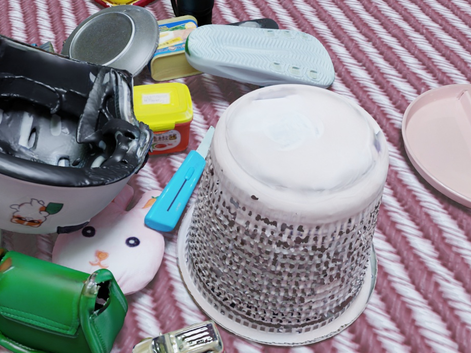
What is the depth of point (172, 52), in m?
0.722
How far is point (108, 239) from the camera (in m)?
0.511
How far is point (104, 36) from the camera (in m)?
0.724
